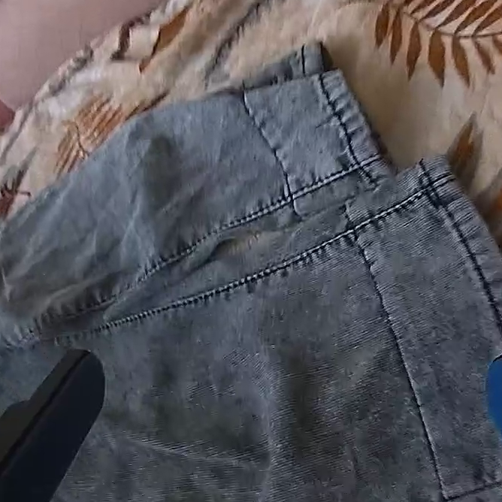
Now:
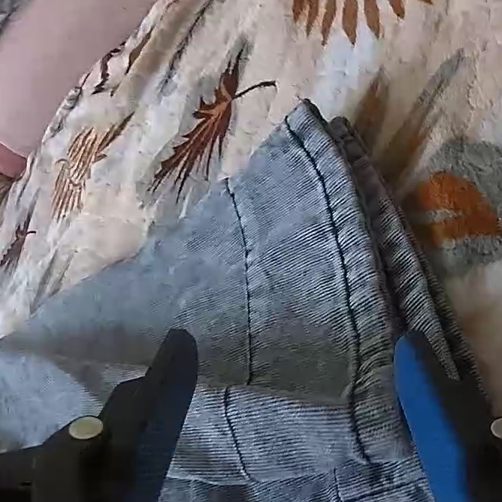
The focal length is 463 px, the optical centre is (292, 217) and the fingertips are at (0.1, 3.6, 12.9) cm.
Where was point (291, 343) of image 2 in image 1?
[397, 354]
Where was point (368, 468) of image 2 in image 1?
[471, 467]
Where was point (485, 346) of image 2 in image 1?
out of view
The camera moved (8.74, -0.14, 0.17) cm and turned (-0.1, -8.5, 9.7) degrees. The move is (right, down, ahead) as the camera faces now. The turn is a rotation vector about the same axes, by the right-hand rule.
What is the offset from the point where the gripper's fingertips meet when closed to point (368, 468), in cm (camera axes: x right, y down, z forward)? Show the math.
Match in image 1: (471, 467)
Lens distortion: too large to triangulate
Depth by eye ≈ 14.7 cm
Right of the camera ≈ 2.7 cm
Down from the camera ≈ 9.0 cm
From the fingertips = (right, down, depth) − fingertips = (2.7, 9.0, 14.7) − (0.1, 3.6, 12.9) = (2.6, 5.4, 1.8) cm
Is that point where the fingertips would close? no
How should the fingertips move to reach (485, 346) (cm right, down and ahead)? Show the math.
Match in image 1: out of view, so can't triangulate
Depth by eye ≈ 14.6 cm
Right of the camera ≈ 6.7 cm
Down from the camera ≈ 4.5 cm
From the fingertips = (right, down, depth) − fingertips = (6.7, 4.5, 14.6) − (0.1, 3.6, 12.9) = (6.6, 0.9, 1.7) cm
Is that point where the fingertips would close? no
